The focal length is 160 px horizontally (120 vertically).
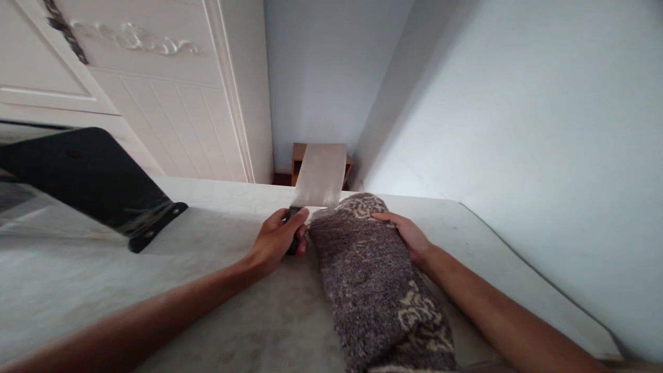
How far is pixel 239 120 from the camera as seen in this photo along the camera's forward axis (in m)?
0.725

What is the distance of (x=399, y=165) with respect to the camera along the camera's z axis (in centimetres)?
84.8

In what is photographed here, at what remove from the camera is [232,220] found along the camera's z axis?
322 millimetres

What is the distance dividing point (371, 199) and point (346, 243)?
0.404 feet

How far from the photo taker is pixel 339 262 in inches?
8.96

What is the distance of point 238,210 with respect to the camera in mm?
347

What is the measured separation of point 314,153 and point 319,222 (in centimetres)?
17.6

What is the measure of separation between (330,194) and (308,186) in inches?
1.88

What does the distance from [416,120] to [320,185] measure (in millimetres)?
722

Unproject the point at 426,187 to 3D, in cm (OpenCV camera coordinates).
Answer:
(39.5, 0.7, 68.8)

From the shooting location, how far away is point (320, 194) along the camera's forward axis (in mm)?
284

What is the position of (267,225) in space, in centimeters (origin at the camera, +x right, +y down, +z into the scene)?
(-9.7, 7.8, 24.4)

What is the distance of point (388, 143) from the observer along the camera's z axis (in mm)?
975

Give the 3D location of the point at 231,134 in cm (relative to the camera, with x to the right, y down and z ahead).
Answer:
(-47.2, -32.5, 76.5)

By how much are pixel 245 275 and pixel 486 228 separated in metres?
0.558

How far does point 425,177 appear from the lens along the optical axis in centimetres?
69.2

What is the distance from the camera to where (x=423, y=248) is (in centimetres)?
25.8

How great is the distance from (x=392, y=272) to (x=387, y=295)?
0.108ft
